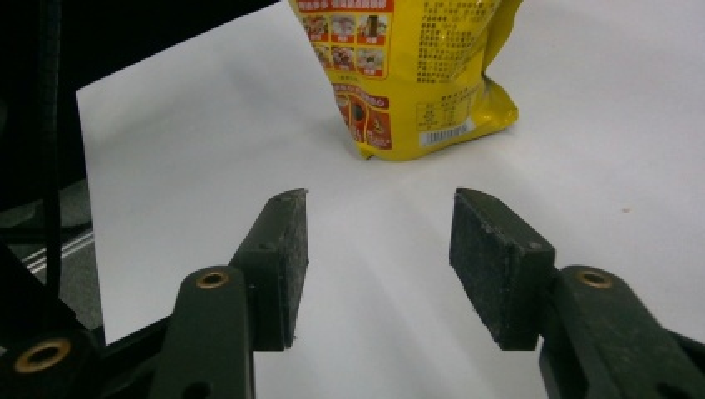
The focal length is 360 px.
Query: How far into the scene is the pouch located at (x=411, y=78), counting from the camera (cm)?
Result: 17.1 centimeters.
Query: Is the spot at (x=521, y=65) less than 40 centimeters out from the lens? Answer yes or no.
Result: Yes.
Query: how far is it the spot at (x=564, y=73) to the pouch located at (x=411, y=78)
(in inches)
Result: 5.5 inches.
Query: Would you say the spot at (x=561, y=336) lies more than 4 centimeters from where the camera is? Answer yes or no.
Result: Yes.
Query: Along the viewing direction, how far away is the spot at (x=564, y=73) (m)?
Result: 0.242 meters.
